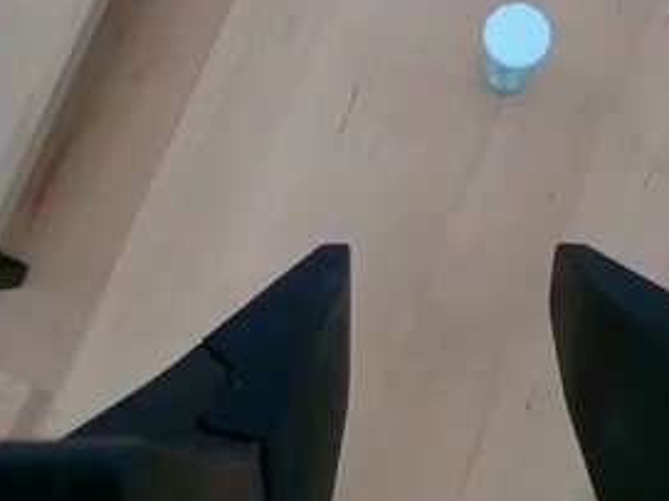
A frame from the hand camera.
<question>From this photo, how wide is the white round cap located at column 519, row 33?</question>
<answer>Somewhere near 2.6cm.</answer>
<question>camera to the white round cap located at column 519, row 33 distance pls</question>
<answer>Roughly 32.2cm.</answer>
